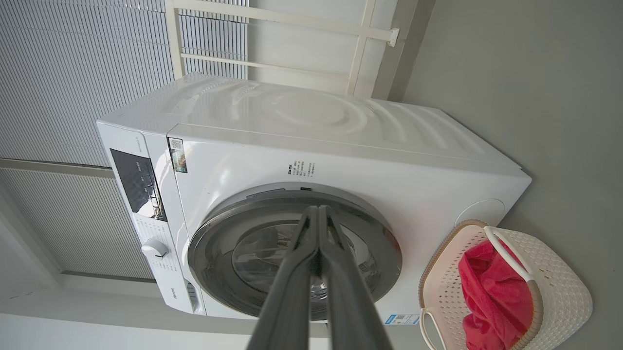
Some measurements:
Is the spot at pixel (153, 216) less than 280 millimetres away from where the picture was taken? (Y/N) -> N
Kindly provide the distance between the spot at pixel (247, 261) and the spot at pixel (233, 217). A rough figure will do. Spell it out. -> one hundred ninety-three millimetres
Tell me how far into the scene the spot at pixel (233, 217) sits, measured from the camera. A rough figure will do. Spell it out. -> four hundred twenty-seven millimetres
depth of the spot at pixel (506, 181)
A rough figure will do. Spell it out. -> four hundred thirty-two millimetres
